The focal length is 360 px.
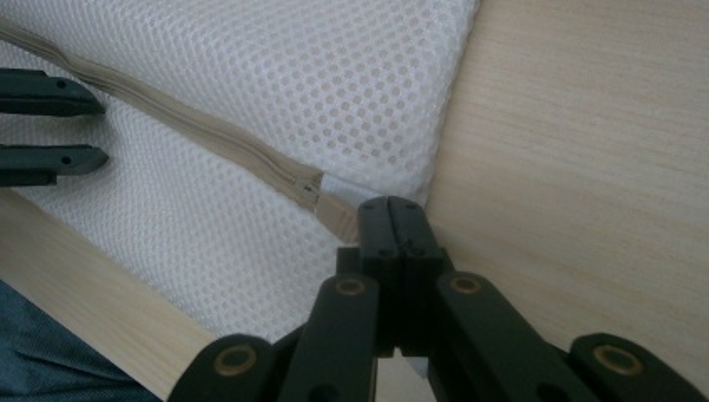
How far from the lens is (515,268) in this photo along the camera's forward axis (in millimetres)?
112

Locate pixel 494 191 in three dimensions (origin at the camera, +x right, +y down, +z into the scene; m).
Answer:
(0.044, -0.003, 0.113)

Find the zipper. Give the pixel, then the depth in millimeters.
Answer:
(166, 114), 154 millimeters

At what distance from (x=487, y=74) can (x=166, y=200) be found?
0.135 meters

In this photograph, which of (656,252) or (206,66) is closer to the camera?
(656,252)

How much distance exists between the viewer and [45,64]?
0.181 metres

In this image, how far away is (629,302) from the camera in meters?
0.102

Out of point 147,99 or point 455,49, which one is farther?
point 147,99

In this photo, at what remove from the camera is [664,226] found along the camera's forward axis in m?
0.098

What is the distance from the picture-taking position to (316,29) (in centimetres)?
12.9

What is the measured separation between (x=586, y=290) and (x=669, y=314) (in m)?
0.020

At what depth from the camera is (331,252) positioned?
115 mm

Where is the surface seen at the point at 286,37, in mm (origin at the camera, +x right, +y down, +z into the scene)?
(-24, -59, 131)

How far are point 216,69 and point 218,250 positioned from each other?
2.76 inches

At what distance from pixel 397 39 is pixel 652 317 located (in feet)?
0.364

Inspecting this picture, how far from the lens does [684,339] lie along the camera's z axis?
0.098m

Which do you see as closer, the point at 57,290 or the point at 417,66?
the point at 417,66

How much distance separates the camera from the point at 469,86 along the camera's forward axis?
114 millimetres
